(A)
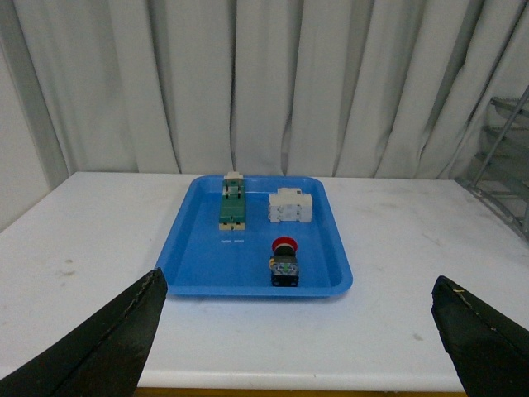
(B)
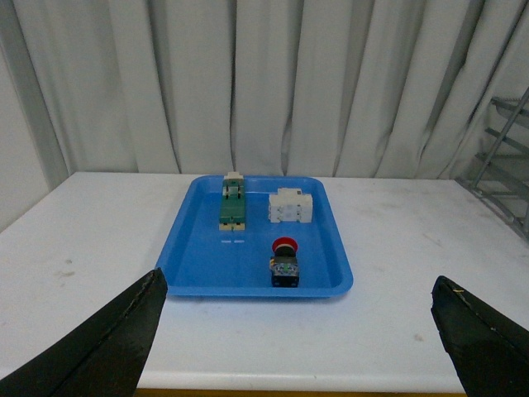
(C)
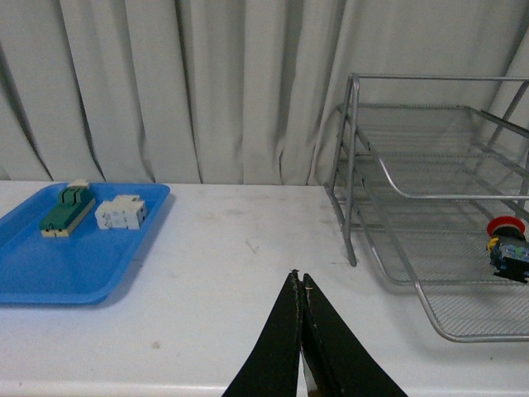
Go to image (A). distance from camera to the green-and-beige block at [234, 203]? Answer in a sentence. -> From where the picture was taken, the green-and-beige block at [234, 203] is about 581 mm away.
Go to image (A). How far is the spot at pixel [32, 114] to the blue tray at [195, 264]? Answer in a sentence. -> The real-world distance between the spot at pixel [32, 114] and the blue tray at [195, 264] is approximately 456 mm.
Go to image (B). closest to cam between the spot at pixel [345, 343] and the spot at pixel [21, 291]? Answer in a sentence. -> Looking at the spot at pixel [345, 343] and the spot at pixel [21, 291], what sits nearer the lens is the spot at pixel [345, 343].
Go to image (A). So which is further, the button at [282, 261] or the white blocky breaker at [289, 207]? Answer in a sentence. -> Measured from the camera, the farther of the button at [282, 261] and the white blocky breaker at [289, 207] is the white blocky breaker.
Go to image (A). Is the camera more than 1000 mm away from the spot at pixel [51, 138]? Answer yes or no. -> No
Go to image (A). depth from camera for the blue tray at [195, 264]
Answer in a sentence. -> The range from the camera to the blue tray at [195, 264] is 496 mm.
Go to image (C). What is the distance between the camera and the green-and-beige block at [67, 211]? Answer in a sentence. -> The camera sees the green-and-beige block at [67, 211] at a depth of 590 mm.
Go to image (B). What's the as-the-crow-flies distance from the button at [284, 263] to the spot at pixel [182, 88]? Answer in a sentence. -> The segment joining the button at [284, 263] and the spot at pixel [182, 88] has a length of 398 mm.
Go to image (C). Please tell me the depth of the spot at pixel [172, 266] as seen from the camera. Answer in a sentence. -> The distance between the lens and the spot at pixel [172, 266] is 509 mm.
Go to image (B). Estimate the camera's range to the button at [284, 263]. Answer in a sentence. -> The distance between the camera and the button at [284, 263] comes out to 449 mm.
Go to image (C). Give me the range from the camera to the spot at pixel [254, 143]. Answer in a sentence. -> The camera is separated from the spot at pixel [254, 143] by 677 mm.
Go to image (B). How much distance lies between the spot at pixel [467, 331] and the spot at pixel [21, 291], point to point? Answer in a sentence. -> A string stretched from the spot at pixel [467, 331] to the spot at pixel [21, 291] would measure 530 mm.
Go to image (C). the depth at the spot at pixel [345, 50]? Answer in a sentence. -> From the lens, the spot at pixel [345, 50] is about 576 mm away.
